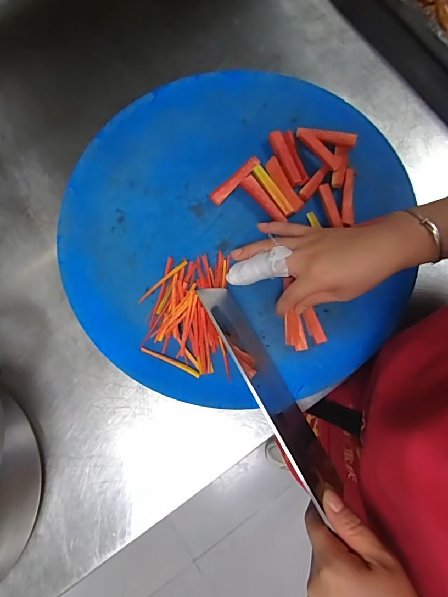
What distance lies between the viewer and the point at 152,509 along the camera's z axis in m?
0.440

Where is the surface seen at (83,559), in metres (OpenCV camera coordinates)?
(-0.167, 0.310, 0.434)

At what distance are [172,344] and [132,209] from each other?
0.170m

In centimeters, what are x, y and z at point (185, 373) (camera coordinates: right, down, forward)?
(-4.2, 8.2, 39.5)

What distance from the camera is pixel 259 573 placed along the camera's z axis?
4.063 feet

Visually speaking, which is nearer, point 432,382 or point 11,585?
point 432,382

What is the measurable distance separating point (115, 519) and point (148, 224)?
35.9cm

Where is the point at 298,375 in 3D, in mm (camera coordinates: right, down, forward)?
(80, 82, 392)

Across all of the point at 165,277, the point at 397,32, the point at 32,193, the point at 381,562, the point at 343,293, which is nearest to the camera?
the point at 381,562

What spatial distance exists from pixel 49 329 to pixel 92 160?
0.747ft

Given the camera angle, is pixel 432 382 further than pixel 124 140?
No

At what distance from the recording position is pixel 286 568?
1.246 meters

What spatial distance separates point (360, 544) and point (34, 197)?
1.818 ft

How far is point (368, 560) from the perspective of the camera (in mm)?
258

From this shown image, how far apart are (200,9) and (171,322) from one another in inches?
22.76

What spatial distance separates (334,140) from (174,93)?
0.211 meters

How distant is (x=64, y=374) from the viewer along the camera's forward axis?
0.475m

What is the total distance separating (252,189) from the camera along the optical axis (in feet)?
1.397

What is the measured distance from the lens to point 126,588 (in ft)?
3.915

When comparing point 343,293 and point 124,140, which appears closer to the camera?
point 343,293

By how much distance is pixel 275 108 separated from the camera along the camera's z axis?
464 millimetres

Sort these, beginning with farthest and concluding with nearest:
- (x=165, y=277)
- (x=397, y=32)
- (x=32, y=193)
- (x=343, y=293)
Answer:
1. (x=397, y=32)
2. (x=32, y=193)
3. (x=165, y=277)
4. (x=343, y=293)

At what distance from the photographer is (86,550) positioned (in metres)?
0.435
